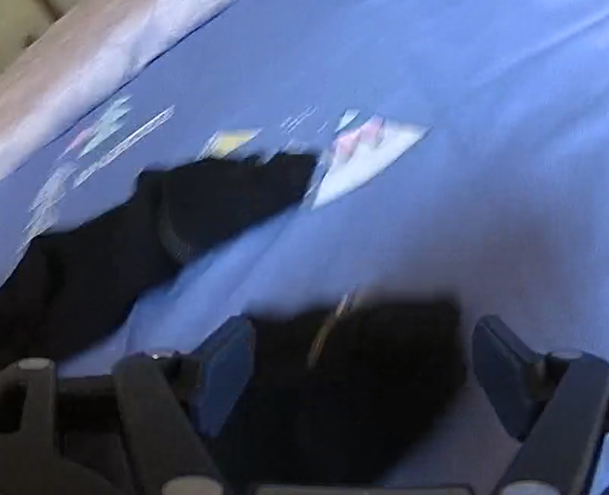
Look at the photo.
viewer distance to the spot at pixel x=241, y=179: 41.4 cm
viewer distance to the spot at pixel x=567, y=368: 8.6 cm
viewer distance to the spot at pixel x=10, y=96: 132.3 cm
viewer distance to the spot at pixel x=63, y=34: 139.2 cm
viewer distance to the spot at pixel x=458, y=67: 39.5 cm
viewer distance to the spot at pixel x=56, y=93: 96.1 cm
